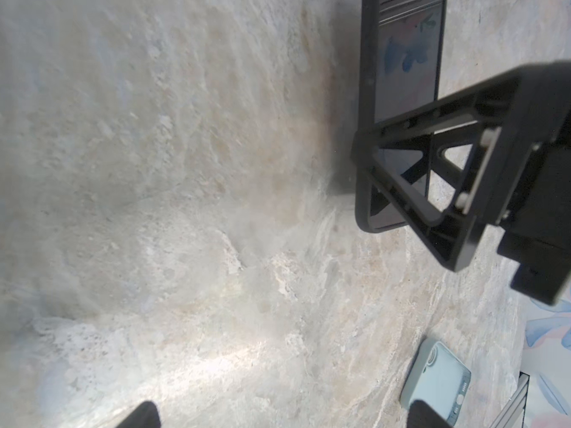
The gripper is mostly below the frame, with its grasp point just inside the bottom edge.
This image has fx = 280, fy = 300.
**Question:** The pale blue case at [433, 383] is on the left or the right of the end effector?
**Answer:** right

**Question:** How far does the camera sit from the pale blue case at [433, 383] in cm?
**Answer:** around 32.9 cm

